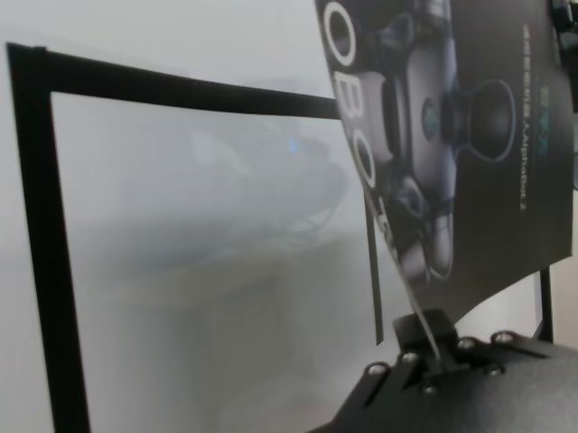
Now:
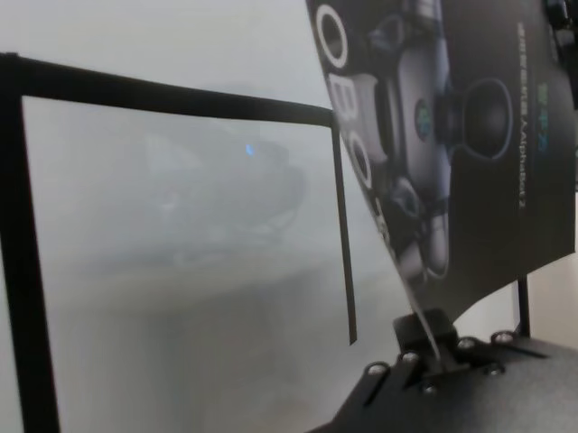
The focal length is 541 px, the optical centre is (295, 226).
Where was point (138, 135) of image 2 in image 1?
[172, 133]
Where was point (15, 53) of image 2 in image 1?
[44, 47]
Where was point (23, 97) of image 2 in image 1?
[53, 94]
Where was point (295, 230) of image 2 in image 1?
[334, 230]
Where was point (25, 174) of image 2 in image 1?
[55, 177]
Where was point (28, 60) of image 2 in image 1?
[56, 55]
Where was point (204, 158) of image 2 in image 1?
[240, 156]
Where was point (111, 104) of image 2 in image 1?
[144, 100]
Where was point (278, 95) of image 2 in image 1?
[316, 87]
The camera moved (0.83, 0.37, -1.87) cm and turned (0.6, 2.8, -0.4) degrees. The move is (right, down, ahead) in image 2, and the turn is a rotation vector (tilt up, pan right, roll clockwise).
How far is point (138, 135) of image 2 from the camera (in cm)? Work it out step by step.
Same point in image 1: (172, 133)
Lens distortion: small
Without the rotation = (172, 133) rotated by (-0.6, -2.8, 0.4) degrees = (145, 137)
Parallax in x = 145 - 138 = 7 px, too small to triangulate
Depth by eye: about 26.9 cm
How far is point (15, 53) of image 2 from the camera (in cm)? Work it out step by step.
Same point in image 1: (44, 47)
Lens distortion: small
Without the rotation = (44, 47) rotated by (-0.6, -2.8, 0.4) degrees = (13, 47)
Parallax in y = 47 - 53 = -6 px, too small to triangulate
Depth by eye: about 21.6 cm
